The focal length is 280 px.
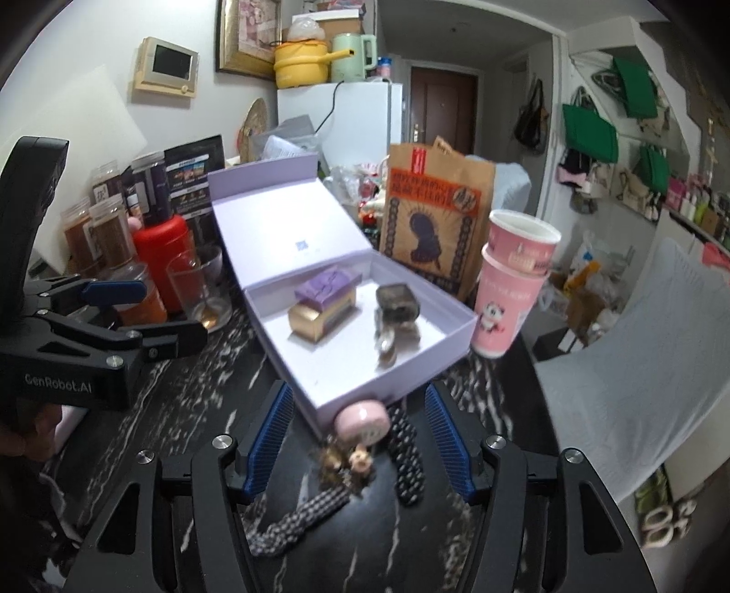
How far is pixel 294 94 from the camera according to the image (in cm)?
85.5

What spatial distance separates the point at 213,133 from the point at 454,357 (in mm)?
916

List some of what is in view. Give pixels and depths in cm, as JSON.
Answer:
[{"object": "pink round case", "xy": [363, 422], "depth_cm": 22.3}, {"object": "open lilac box", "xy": [320, 392], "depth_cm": 30.0}, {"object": "leopard scrunchie", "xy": [345, 463], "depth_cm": 22.0}, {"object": "purple-and-gold small box", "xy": [322, 304], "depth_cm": 34.5}]

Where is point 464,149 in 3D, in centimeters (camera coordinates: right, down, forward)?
(144.0, -222.7, 322.1)

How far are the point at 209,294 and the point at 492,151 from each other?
133.63 inches

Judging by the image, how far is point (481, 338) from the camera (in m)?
0.34

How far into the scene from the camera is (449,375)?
0.32 meters

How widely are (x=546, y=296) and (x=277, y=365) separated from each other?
6.345ft

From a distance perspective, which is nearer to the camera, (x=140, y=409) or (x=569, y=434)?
(x=140, y=409)

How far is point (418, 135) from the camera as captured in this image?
125.41 inches

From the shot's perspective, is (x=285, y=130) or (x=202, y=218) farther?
(x=285, y=130)

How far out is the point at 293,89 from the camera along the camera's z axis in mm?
843

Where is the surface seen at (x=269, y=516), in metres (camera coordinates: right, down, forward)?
(-0.079, 0.179, 0.189)

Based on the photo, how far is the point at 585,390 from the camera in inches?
21.72

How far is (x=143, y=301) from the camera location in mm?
321

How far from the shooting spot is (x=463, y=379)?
12.50 inches

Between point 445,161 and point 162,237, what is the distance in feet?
1.38

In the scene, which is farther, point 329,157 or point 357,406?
point 329,157
